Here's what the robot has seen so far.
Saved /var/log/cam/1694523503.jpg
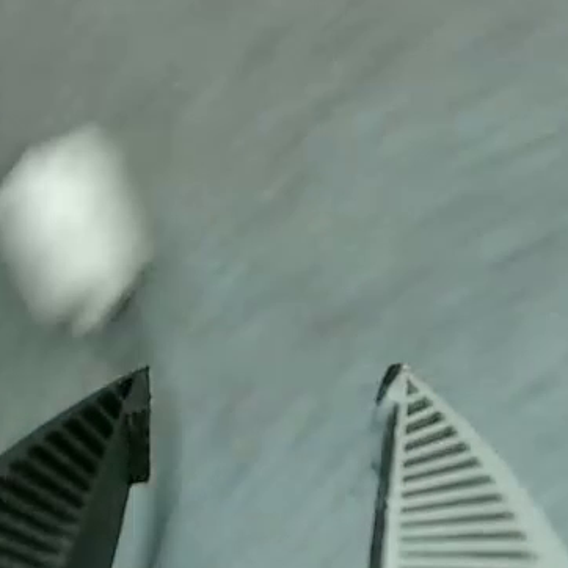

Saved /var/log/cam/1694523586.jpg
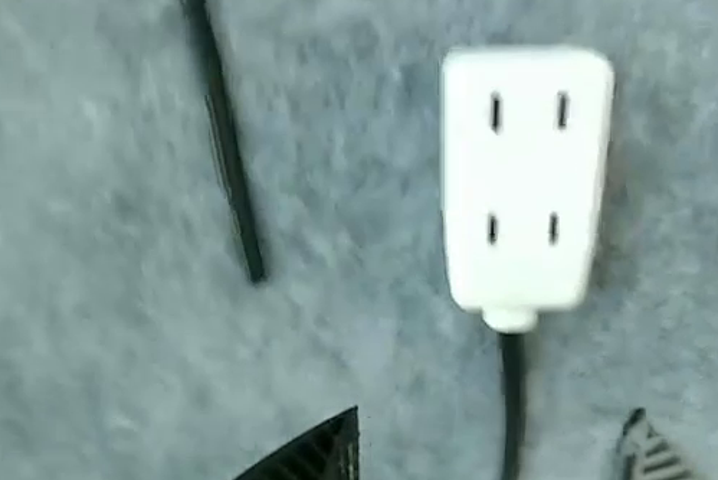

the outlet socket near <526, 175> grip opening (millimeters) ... 30
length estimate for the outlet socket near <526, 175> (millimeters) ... 57
